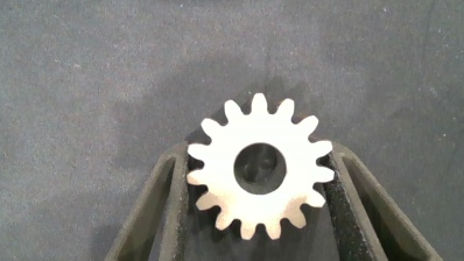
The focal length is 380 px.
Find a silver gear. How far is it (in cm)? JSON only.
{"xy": [257, 128], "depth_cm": 10.9}
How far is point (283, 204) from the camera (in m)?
0.111
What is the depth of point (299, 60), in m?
0.125
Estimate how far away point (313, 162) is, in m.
0.109
